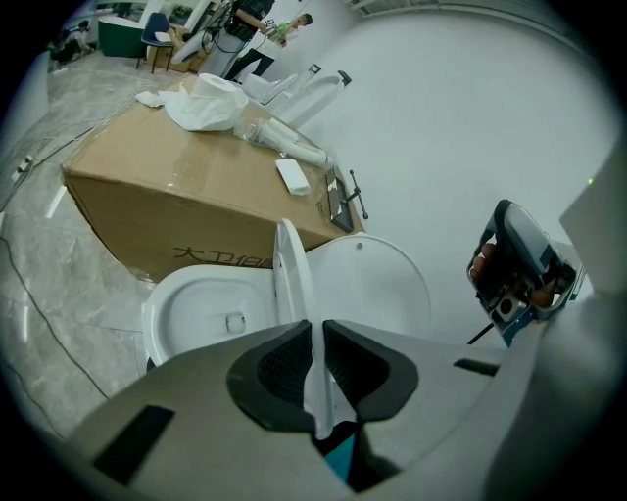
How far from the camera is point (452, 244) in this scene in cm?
36.3

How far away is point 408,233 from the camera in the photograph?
473 mm

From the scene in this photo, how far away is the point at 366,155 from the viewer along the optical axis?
2.122 ft

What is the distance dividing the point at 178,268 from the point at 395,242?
0.751 metres

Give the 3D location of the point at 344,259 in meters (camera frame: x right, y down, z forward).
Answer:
(0.072, 0.026, 0.361)

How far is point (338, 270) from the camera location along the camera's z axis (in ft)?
1.206

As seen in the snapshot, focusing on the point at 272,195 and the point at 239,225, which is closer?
the point at 239,225

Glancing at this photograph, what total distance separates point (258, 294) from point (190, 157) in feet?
1.463

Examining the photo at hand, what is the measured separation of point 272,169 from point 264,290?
15.21 inches

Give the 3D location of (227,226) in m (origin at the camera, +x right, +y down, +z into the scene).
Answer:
(-0.169, -0.044, 0.260)

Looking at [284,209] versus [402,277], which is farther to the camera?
[284,209]

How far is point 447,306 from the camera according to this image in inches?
13.55

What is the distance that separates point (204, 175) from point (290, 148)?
326mm

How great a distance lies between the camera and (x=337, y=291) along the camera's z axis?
0.362 m

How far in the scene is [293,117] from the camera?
58.1 centimetres

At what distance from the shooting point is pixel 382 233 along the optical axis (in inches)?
21.49

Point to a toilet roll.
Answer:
[208, 99]

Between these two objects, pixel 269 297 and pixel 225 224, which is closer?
pixel 225 224

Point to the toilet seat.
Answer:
(291,269)
